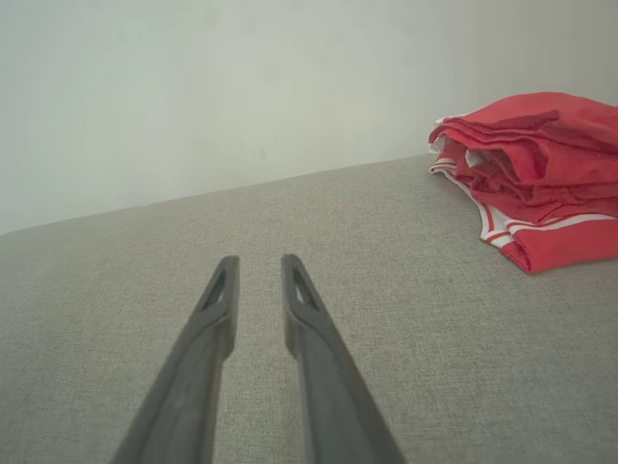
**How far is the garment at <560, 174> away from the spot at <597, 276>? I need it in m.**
about 0.070 meters

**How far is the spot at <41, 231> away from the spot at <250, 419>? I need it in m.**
about 0.508 meters

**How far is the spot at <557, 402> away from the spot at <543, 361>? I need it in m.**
about 0.023 meters

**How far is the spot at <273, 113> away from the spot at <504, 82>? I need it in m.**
about 0.384 meters

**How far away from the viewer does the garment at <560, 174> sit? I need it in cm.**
about 22.4 centimeters

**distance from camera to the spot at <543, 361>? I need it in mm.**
about 176 millimeters

